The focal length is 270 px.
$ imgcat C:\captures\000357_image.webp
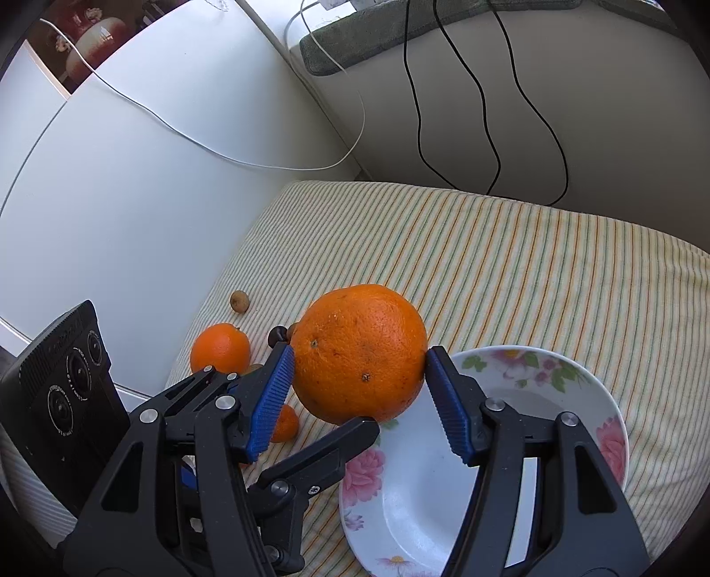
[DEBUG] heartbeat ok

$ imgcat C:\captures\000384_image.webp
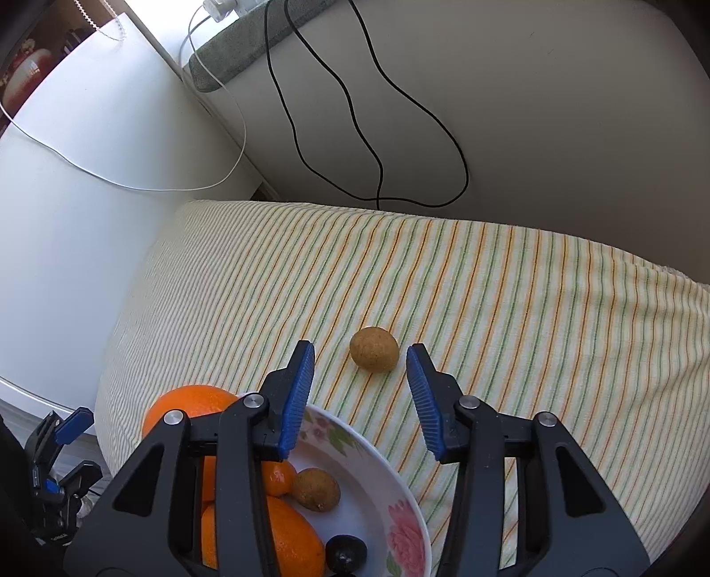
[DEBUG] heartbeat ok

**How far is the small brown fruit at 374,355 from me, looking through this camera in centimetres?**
14.3

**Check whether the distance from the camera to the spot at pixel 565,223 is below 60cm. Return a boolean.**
True

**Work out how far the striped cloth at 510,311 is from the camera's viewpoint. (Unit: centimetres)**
13.9

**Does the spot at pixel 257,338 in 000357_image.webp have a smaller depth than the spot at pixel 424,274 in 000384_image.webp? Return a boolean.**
False

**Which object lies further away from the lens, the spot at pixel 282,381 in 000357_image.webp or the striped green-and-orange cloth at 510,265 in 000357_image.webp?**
striped green-and-orange cloth at 510,265 in 000357_image.webp

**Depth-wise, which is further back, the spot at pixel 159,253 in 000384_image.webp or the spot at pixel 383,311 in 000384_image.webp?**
spot at pixel 159,253 in 000384_image.webp

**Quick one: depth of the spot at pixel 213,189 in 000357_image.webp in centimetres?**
35.9

